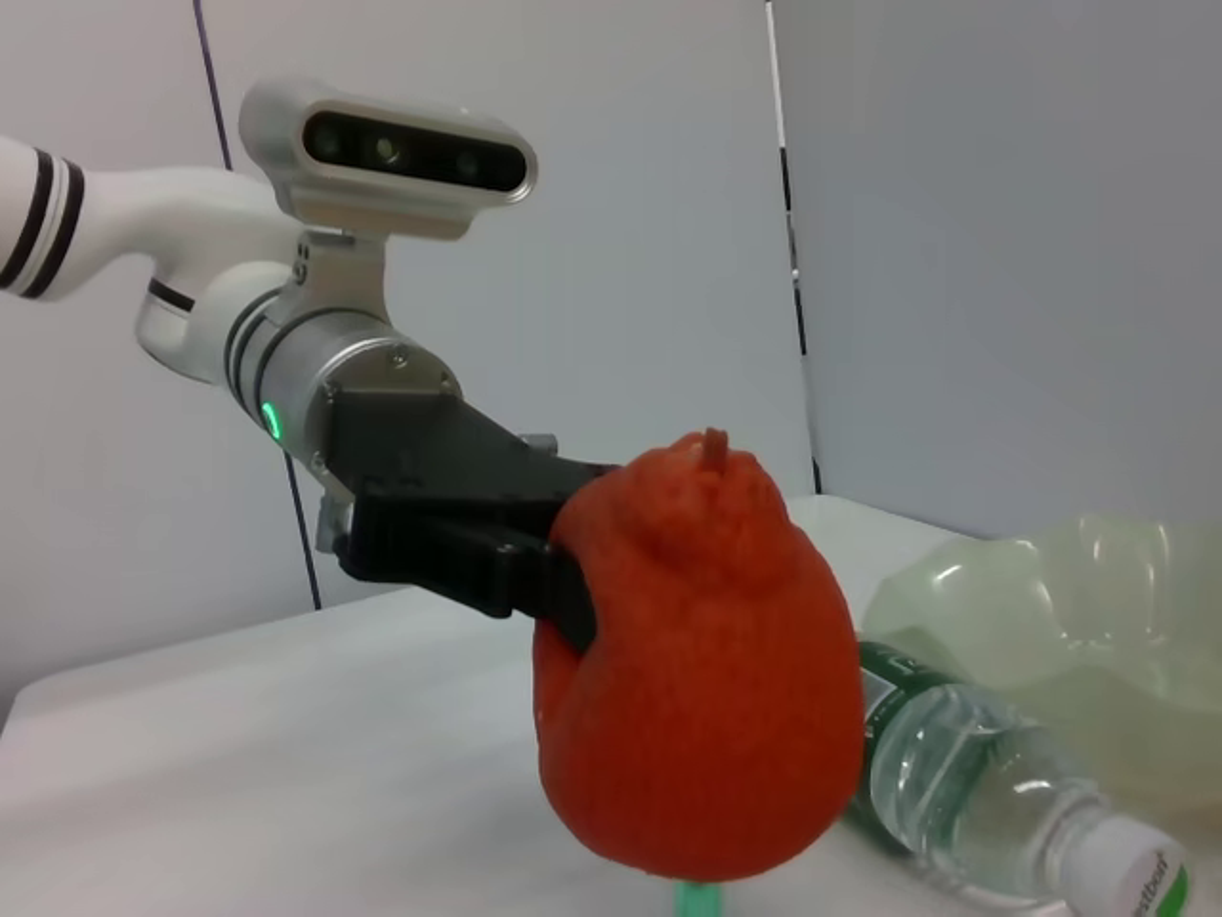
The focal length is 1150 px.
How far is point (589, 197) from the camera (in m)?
0.841
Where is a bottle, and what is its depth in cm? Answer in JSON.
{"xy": [969, 782], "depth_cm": 37.1}
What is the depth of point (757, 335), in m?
0.899
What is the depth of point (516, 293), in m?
0.838
